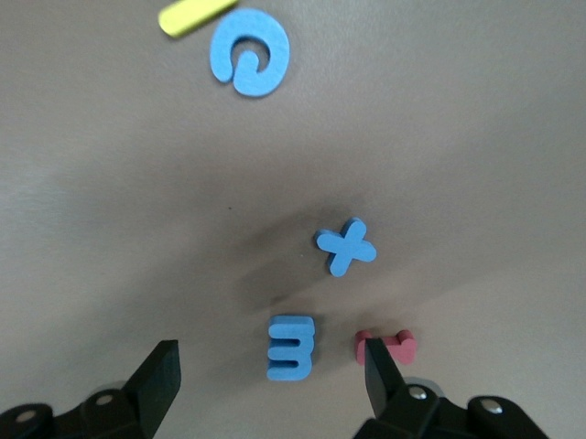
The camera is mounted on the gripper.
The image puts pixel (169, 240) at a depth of 17 cm.
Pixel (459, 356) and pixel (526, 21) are 17 cm apart.
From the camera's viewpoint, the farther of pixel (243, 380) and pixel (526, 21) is pixel (243, 380).
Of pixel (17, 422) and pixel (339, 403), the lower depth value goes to pixel (17, 422).
